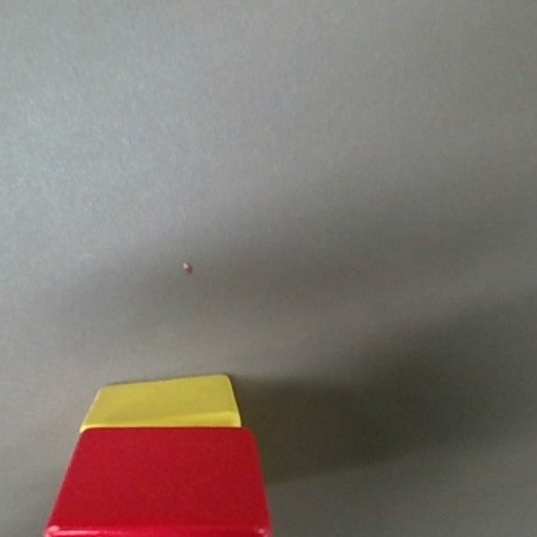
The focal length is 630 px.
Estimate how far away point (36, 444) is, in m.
0.244
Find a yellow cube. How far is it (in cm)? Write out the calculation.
Position in the image: (158, 402)
Edge pixels: (91, 404), (236, 400)
Size in pixels = √((236 - 91)² + (404 - 400)²) = 145 px
True size ≈ 5.1 cm
Depth = focal length × true size / size in pixels = 630 × 5.1 / 145 = 22.2 cm
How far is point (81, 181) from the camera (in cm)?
22.3
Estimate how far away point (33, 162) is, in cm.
22.1
